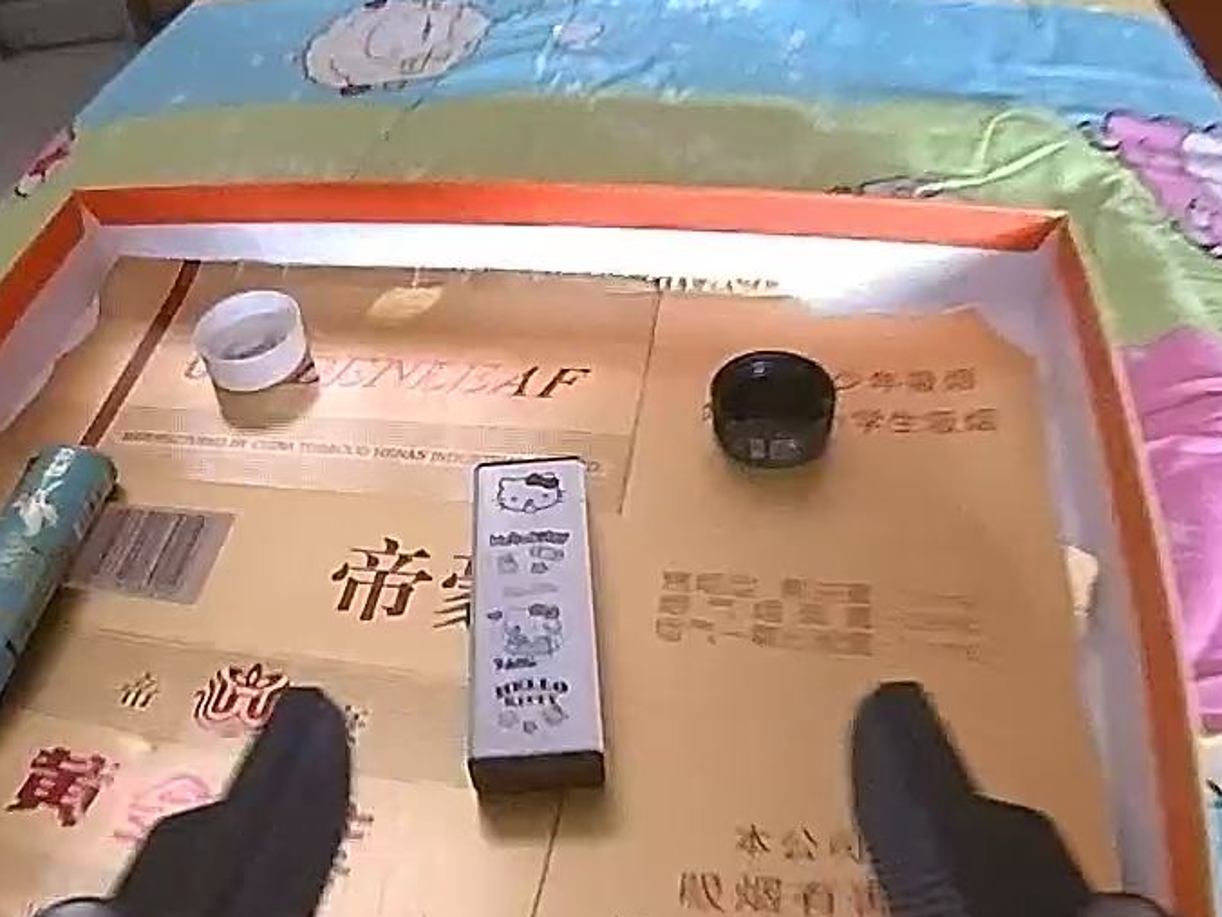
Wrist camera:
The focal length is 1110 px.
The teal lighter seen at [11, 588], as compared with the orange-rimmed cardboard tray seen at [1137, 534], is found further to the left in the image.
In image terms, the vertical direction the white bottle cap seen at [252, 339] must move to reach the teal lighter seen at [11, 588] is down.
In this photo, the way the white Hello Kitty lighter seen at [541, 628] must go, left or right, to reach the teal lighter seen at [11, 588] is left.
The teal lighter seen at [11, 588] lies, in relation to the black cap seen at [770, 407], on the left side of it in the image.
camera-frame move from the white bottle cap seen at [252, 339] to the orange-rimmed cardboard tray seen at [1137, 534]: 205 mm right, 45 mm down and 84 mm back
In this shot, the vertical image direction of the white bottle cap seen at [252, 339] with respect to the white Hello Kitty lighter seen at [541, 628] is up.
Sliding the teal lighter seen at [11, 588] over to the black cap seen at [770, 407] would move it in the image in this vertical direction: up.
